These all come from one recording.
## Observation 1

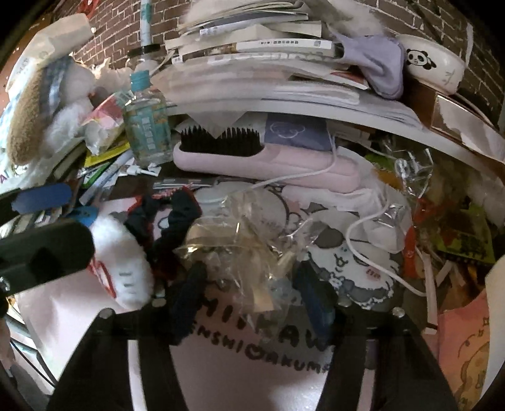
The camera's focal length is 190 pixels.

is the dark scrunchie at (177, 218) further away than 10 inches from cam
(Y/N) N
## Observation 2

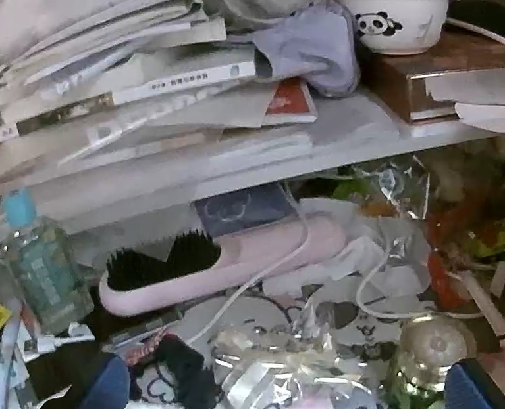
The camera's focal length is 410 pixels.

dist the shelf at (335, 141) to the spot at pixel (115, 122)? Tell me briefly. ~6.9 inches
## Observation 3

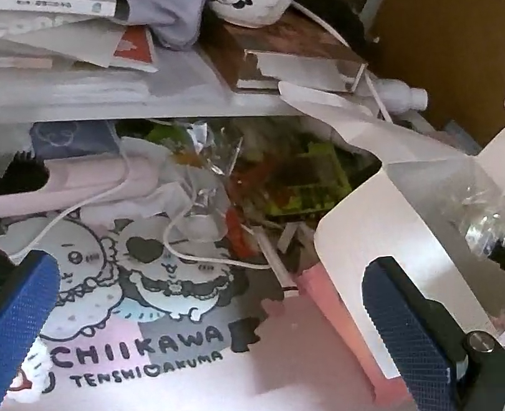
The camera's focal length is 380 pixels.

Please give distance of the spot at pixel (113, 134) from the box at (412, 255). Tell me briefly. Roughly 10.5 inches in a straight line.
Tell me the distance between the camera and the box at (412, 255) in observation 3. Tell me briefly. About 8.8 inches.
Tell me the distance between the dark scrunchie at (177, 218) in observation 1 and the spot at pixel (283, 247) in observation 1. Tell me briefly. About 3.1 inches apart.
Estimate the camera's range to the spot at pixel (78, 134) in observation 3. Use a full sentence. The spot at pixel (78, 134) in observation 3 sits about 12.2 inches away.
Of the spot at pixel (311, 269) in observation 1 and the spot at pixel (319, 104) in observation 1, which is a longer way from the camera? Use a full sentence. The spot at pixel (319, 104) in observation 1 is the farther one.
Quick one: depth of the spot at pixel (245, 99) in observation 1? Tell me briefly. Roughly 6.8 inches from the viewpoint.
